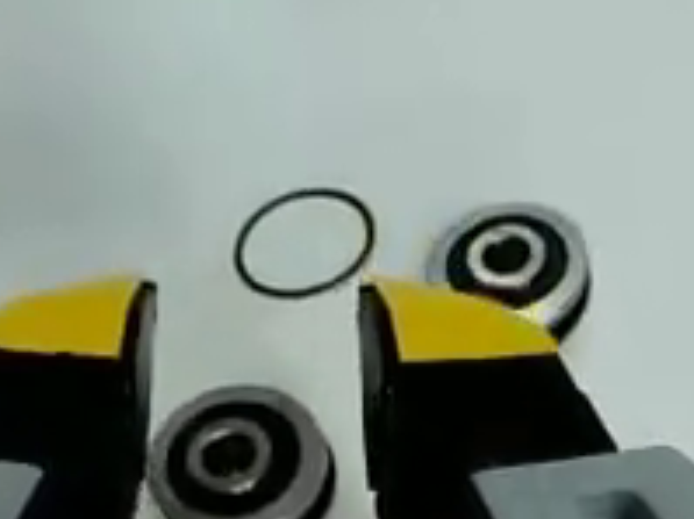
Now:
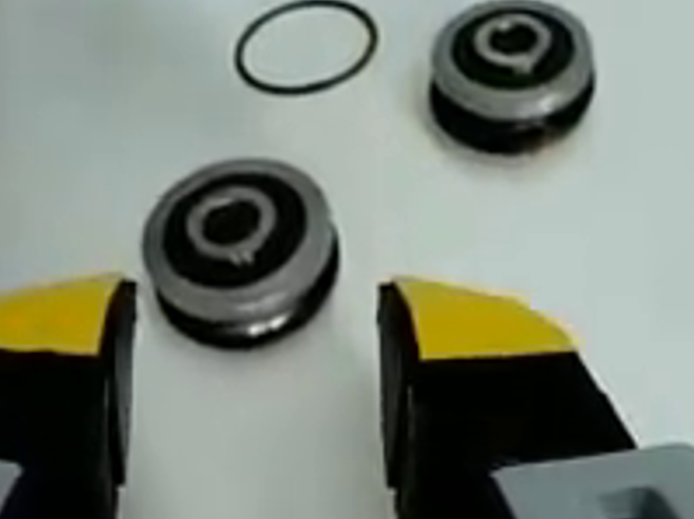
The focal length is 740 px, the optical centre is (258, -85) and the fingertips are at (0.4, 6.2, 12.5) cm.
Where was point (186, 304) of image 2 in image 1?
out of view
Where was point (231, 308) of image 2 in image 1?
out of view
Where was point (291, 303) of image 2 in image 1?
out of view
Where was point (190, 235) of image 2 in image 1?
[190, 467]
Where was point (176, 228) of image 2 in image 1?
[177, 459]
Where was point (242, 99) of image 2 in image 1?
[242, 302]
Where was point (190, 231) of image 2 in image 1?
[190, 463]
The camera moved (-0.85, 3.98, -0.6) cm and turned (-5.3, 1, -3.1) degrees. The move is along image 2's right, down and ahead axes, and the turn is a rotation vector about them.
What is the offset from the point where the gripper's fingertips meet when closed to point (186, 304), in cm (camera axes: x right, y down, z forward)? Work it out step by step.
In image 1: out of view, so can't triangulate
Estimated depth ≈ 13.4 cm
Right of the camera ≈ -1.4 cm
Down from the camera ≈ 7.9 cm
Offset = (right, down, depth) − fingertips = (-1.4, 7.9, 13.4) − (0.4, 6.2, 12.5) = (-1.8, 1.7, 0.9) cm
Between the fingers? maybe
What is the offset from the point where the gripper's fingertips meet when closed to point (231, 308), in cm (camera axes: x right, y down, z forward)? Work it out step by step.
In image 1: out of view, so can't triangulate
Estimated depth ≈ 13.2 cm
Right of the camera ≈ -0.5 cm
Down from the camera ≈ 7.8 cm
Offset = (right, down, depth) − fingertips = (-0.5, 7.8, 13.2) − (0.4, 6.2, 12.5) = (-0.9, 1.6, 0.7) cm
Between the fingers? maybe
